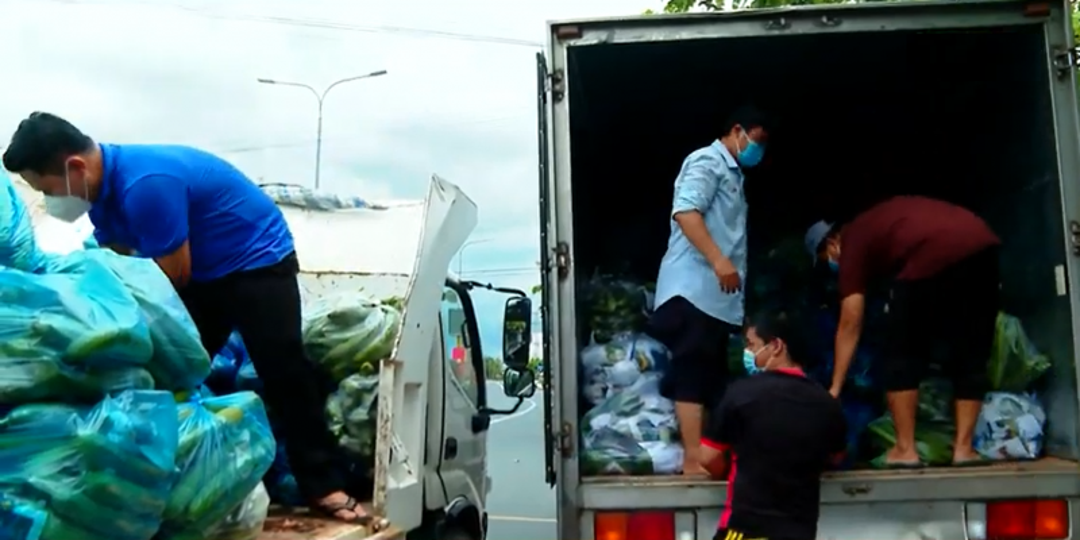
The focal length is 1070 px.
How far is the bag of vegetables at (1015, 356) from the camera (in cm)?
415.2
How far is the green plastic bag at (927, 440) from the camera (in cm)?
410.9
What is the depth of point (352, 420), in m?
3.998
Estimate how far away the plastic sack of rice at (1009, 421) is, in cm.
404.7
